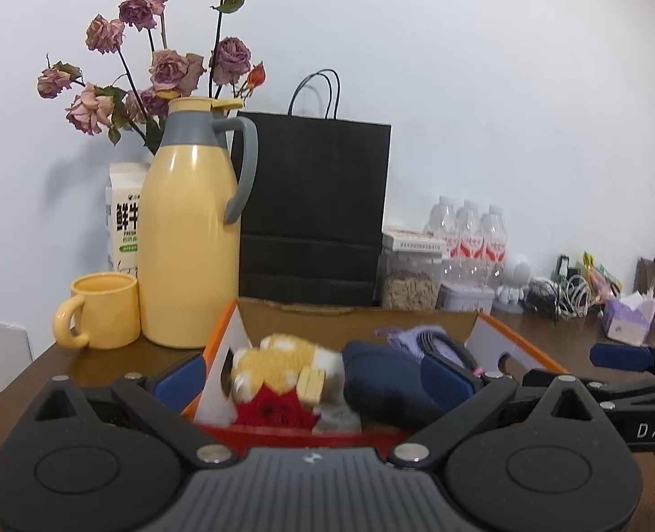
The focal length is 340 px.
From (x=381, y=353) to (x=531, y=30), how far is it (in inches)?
36.35

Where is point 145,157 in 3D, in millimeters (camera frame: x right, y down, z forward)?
(-353, -215, 567)

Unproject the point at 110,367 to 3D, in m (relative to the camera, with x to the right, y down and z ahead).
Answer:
(-0.247, 0.116, 0.315)

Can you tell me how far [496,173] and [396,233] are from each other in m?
0.341

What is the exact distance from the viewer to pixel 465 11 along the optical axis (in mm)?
576

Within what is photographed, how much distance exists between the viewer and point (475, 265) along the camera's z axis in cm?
65.7

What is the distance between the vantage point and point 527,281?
681mm

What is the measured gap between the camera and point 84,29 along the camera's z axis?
0.467 m

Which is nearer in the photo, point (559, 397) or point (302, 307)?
point (559, 397)

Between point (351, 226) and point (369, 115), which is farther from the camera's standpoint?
point (369, 115)

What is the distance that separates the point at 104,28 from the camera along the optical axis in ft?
1.076

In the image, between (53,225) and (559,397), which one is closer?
(559,397)

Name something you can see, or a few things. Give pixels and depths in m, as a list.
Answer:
- brown tabletop (104, 361): 0.322 m
- milk carton (124, 221): 0.423 m
- dark navy pouch (384, 384): 0.178 m
- yellow mug (102, 309): 0.337 m
- open cardboard box (361, 321): 0.409 m
- tall yellow thermos jug (190, 251): 0.370 m

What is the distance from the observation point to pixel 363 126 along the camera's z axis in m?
0.507

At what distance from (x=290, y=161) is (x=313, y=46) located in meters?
0.274

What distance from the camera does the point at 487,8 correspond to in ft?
1.893

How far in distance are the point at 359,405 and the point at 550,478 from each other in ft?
0.451

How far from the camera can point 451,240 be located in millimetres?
647
